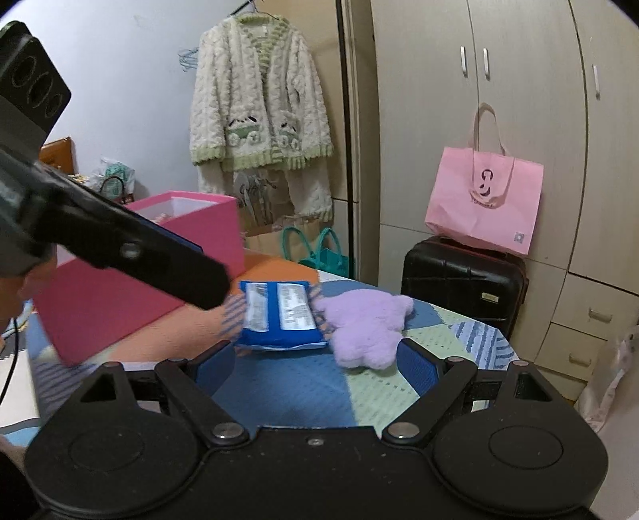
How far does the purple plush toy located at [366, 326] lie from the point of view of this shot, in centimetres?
Somewhere near 24.6 cm.

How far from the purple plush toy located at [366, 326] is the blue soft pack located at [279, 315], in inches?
Close to 3.5 in.

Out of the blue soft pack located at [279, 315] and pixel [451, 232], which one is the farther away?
Pixel [451, 232].

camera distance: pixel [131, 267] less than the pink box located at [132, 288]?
Yes

